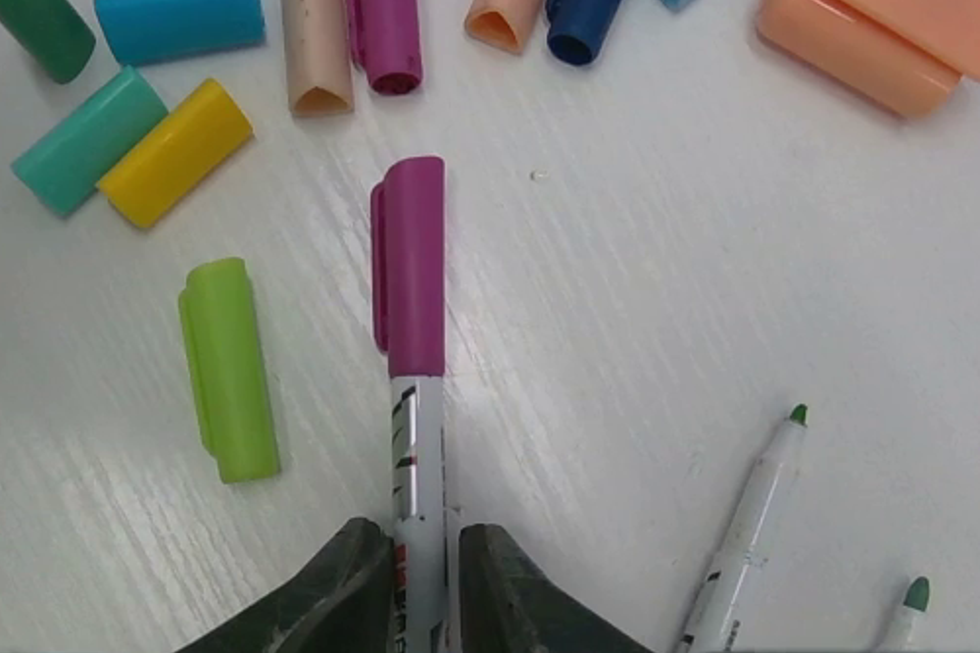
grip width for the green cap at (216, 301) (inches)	0.5
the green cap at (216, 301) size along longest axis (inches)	1.6
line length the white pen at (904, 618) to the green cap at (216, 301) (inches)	5.8
